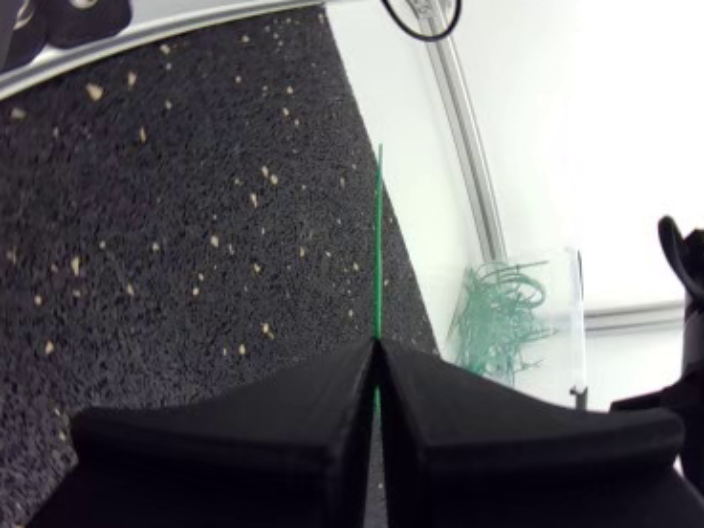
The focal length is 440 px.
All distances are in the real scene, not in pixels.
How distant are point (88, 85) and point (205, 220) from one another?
8.6 cm

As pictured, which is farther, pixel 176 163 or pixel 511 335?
pixel 511 335

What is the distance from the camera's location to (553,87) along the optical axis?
614 mm

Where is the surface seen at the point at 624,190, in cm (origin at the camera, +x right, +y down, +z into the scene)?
(48.7, -12.6, 66.2)

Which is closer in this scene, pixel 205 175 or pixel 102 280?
pixel 102 280

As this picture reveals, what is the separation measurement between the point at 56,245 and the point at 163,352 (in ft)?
0.21

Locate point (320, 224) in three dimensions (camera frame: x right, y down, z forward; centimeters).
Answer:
(-2.1, -2.6, 29.0)

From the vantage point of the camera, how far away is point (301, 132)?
0.909 ft

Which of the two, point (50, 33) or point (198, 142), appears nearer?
point (50, 33)

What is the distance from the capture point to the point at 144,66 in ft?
0.55

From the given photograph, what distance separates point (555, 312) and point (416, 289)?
19.8cm

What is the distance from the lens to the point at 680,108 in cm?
53.8

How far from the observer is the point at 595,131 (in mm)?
626

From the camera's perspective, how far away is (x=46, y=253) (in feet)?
0.42

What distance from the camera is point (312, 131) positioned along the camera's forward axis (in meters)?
0.29

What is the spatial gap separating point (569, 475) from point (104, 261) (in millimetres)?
166

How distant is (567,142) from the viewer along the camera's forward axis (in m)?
0.66
